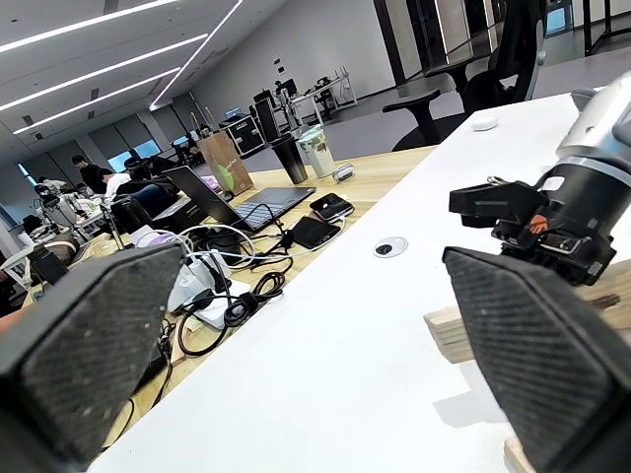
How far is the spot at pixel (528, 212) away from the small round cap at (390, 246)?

Just about 31.5 cm.

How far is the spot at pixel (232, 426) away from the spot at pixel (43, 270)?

Just about 118.0 cm.

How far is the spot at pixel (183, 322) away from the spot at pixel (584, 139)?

Just about 58.8 cm.

